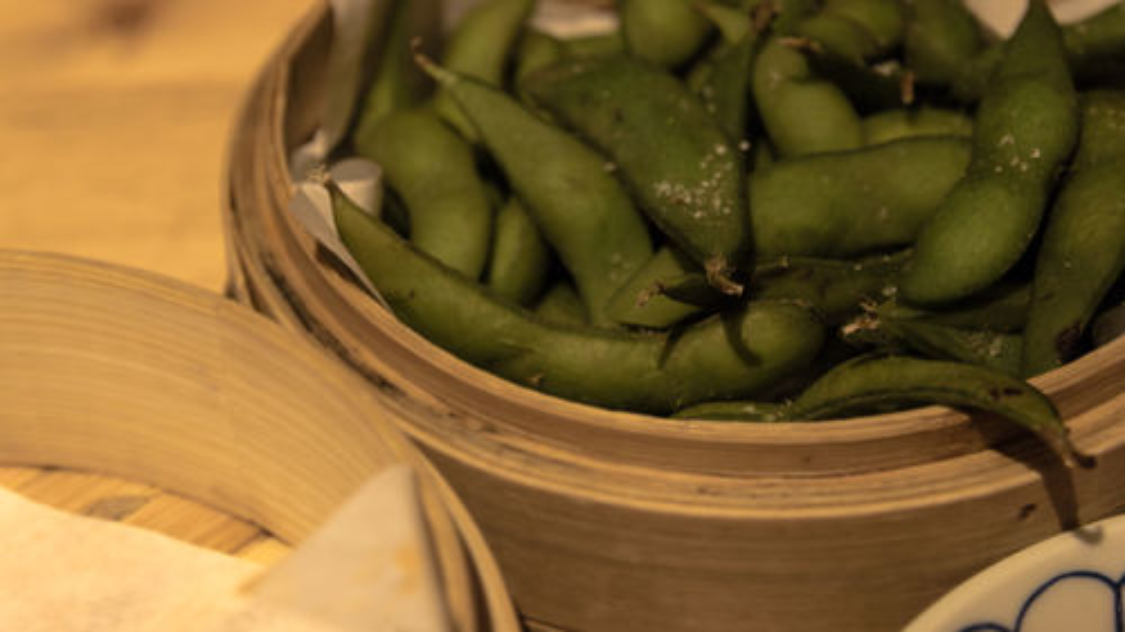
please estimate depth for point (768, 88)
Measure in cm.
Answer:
24.9
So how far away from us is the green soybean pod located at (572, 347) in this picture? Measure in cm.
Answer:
22.3
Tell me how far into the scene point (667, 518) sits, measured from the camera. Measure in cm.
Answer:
20.7
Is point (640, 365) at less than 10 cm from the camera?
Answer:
Nope
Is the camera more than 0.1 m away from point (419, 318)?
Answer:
Yep
